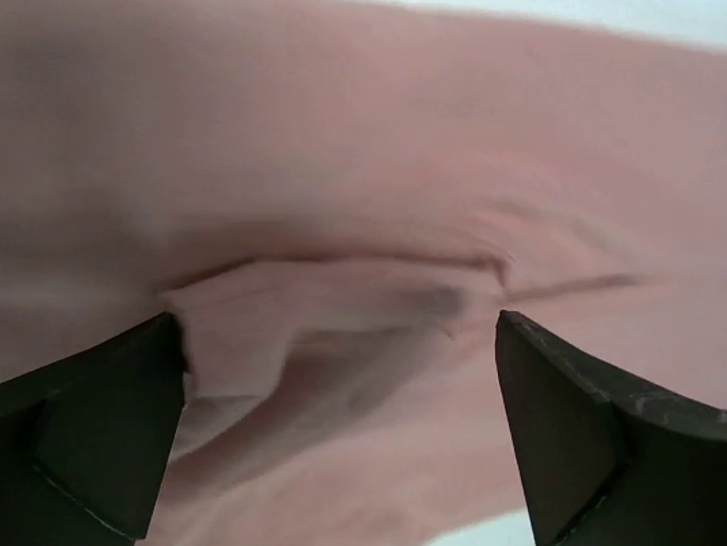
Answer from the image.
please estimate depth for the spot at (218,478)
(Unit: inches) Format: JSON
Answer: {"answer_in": 7.1}
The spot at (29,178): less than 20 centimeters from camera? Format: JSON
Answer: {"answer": true}
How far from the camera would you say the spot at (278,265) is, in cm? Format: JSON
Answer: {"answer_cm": 16.1}
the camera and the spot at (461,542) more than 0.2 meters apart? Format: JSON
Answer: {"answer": true}
